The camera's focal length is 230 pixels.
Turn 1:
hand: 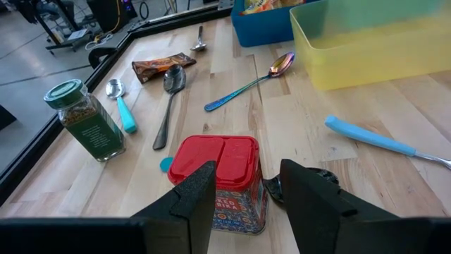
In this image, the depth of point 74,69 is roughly 3.28 metres.
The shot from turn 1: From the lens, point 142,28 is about 0.72 metres away.
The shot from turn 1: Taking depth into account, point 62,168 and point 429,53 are 0.52 metres apart.
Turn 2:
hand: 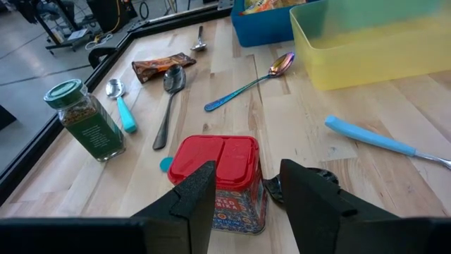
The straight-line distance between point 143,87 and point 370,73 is 0.39 metres.
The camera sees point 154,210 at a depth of 0.06 metres.
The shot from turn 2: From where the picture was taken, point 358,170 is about 0.22 metres away.
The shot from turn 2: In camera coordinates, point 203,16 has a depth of 0.68 metres.
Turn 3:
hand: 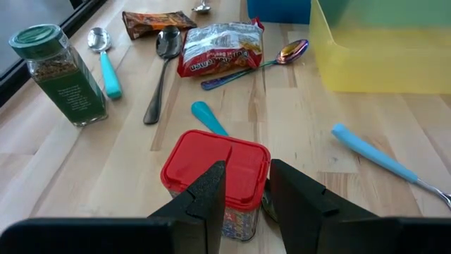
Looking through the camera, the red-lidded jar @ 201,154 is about 0.15 metres away.
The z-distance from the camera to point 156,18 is 0.42 metres.
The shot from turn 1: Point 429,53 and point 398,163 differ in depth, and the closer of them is point 398,163.
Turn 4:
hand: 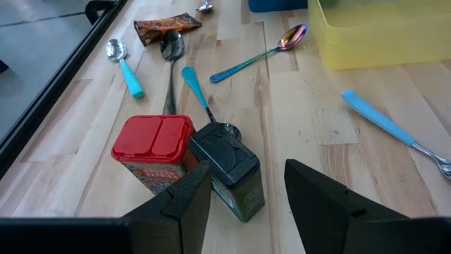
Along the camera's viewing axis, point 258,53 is 0.37 metres out.
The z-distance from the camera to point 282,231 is 0.20 metres.
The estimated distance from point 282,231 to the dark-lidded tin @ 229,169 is 0.09 metres.
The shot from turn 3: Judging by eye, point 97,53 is 0.39 metres from the camera.
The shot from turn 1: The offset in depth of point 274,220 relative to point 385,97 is -0.08 metres.
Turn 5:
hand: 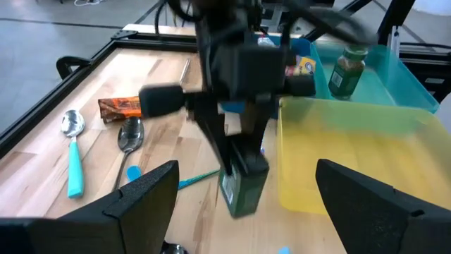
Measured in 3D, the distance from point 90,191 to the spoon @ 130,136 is 0.10 metres.
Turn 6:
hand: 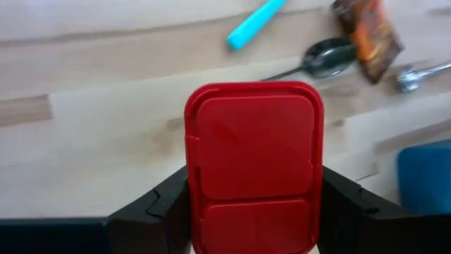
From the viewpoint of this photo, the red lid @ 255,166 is 0.08 metres away.
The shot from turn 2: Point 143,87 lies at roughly 0.46 metres from the camera.
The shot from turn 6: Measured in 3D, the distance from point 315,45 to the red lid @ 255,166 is 0.25 metres.
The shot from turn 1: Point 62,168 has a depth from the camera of 0.33 metres.
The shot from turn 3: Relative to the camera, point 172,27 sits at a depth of 0.38 metres.
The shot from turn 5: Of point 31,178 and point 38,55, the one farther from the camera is point 38,55.
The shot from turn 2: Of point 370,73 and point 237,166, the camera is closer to point 237,166.
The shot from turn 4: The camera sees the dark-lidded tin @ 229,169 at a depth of 0.16 metres.
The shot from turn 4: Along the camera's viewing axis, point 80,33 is 2.67 metres out.
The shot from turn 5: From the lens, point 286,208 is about 0.32 metres away.
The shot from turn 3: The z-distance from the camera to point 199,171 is 0.14 metres.
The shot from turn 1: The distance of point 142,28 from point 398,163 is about 0.75 metres.
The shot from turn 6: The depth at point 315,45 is 0.28 metres.
